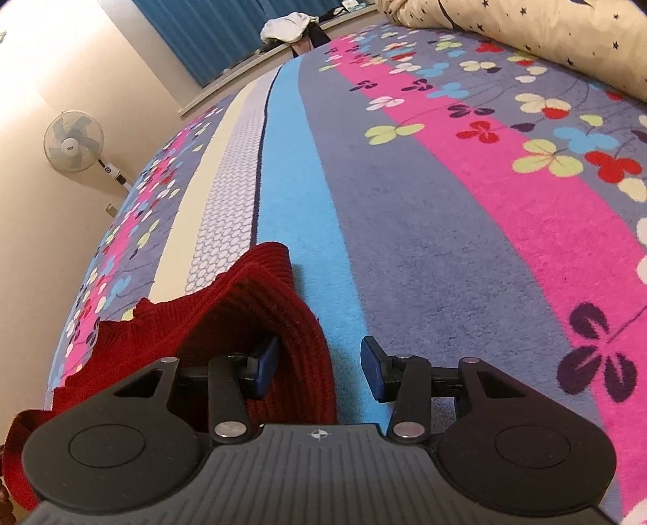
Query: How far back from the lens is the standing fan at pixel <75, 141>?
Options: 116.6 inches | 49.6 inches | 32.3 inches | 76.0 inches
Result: 49.6 inches
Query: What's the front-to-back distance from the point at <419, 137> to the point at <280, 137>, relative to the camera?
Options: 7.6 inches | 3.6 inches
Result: 7.6 inches
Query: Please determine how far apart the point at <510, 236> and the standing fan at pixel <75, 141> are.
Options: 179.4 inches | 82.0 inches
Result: 82.0 inches
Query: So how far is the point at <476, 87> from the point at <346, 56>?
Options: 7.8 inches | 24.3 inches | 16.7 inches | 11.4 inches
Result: 24.3 inches
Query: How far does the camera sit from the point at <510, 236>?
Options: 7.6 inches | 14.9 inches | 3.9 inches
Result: 7.6 inches
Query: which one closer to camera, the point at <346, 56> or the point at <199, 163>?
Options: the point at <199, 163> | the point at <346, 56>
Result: the point at <199, 163>
